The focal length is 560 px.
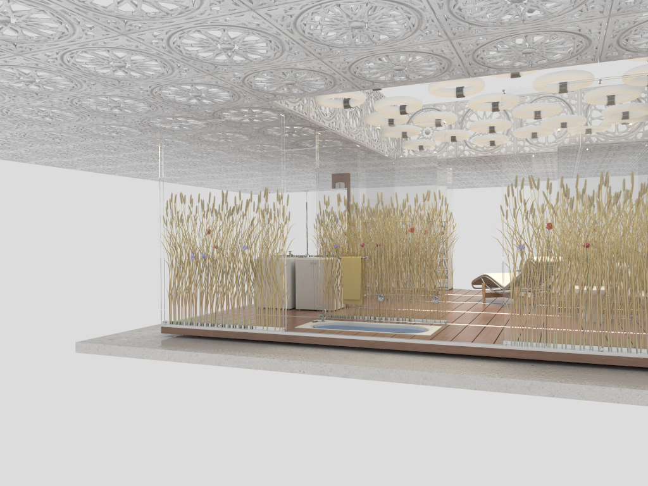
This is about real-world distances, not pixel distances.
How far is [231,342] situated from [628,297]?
439cm

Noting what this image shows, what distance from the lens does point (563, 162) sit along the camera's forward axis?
546 centimetres

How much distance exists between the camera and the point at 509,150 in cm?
566

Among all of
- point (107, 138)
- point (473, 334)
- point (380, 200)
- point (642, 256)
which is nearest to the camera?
point (642, 256)

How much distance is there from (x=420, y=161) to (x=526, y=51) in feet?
7.70

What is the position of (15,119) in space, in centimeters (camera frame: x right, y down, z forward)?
(-427, -170, 776)

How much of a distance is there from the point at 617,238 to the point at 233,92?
170 inches

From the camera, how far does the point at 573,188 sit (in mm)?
5434

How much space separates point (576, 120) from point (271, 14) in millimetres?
3120

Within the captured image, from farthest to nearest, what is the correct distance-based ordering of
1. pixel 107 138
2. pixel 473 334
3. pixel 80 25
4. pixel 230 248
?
pixel 107 138, pixel 230 248, pixel 473 334, pixel 80 25

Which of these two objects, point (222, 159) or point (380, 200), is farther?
point (380, 200)

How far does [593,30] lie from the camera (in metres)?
4.63

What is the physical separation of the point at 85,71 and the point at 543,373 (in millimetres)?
5307

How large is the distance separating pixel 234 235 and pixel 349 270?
1658mm

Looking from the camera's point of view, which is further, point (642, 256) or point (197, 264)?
point (197, 264)

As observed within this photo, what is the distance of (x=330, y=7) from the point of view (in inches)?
161

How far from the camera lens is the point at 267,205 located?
22.1 ft

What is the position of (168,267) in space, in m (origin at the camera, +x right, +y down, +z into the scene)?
(-2.03, 0.33, 7.32)

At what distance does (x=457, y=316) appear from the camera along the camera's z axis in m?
7.85

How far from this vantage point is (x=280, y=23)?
4.39 metres

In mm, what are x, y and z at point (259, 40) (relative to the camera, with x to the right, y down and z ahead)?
(-554, -1732, 4792)

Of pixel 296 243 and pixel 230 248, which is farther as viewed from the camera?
pixel 296 243

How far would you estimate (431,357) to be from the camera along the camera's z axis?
5973 millimetres
